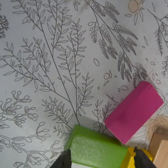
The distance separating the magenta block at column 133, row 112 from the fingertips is 0.05 m.
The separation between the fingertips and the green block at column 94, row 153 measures 0.02 m.
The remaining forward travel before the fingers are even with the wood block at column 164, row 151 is 0.03 m.
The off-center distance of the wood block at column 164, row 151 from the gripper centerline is 0.08 m to the right.
